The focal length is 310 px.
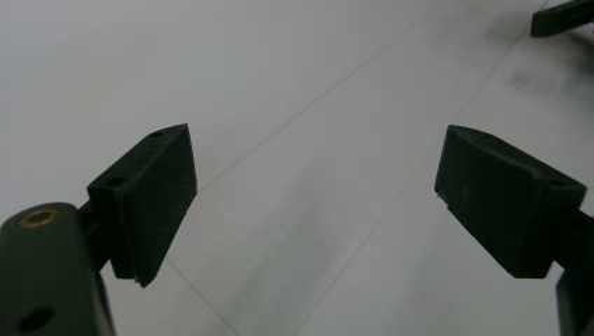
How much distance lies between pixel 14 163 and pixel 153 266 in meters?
0.17

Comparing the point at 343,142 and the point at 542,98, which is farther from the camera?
the point at 542,98

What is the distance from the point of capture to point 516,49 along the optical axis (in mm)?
317

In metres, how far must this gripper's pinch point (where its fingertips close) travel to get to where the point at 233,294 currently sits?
0.09

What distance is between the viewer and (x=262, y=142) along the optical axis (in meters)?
0.21

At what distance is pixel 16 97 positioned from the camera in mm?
210

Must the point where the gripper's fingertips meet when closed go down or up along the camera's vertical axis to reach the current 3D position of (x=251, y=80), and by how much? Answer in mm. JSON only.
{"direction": "up", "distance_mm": 65}

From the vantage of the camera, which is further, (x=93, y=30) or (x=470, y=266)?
(x=93, y=30)

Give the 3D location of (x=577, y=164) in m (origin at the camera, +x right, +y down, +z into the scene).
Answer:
(0.214, -0.003, 0.230)

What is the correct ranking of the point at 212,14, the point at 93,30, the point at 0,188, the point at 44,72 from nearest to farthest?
the point at 0,188 < the point at 44,72 < the point at 93,30 < the point at 212,14

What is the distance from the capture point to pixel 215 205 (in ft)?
0.58

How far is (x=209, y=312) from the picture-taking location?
0.469 ft

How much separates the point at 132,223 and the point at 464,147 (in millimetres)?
88

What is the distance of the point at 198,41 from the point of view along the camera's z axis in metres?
0.27

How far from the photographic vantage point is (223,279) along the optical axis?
0.15m

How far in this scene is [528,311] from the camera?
0.531 feet

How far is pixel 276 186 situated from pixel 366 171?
61mm

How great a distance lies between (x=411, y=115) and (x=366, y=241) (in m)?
0.12

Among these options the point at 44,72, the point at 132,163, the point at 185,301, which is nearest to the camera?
the point at 132,163

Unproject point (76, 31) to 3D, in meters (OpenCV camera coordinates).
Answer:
(-0.188, -0.117, 0.257)

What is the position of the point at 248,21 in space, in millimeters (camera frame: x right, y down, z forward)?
(-46, -141, 290)

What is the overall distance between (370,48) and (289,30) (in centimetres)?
7.9

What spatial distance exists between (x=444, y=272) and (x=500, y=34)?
298 mm

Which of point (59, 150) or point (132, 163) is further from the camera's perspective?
point (59, 150)

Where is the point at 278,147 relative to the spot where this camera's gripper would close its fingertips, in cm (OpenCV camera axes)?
(-1.7, -0.9, 9.8)

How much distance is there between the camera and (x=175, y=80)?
0.766ft

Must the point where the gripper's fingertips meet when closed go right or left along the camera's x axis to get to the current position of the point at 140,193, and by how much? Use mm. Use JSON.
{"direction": "left", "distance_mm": 41}
